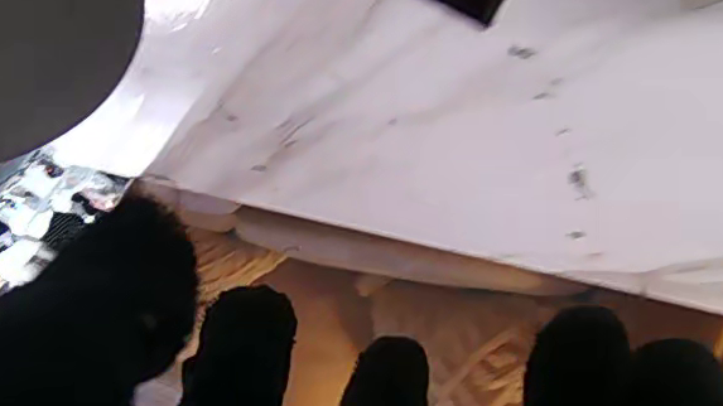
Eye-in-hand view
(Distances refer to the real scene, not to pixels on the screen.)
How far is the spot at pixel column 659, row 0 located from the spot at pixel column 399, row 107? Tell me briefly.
Best guess: 16.3 centimeters.
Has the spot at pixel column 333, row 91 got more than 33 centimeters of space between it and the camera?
Yes.
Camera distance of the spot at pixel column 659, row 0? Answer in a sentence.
The spot at pixel column 659, row 0 sits about 28.6 centimeters away.
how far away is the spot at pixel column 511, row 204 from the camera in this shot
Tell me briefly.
45.5 centimeters.
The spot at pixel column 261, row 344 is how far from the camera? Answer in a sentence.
I'd say 13.0 centimeters.
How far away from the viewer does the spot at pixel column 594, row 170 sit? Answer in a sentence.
The camera is 38.6 centimeters from the spot at pixel column 594, row 170.
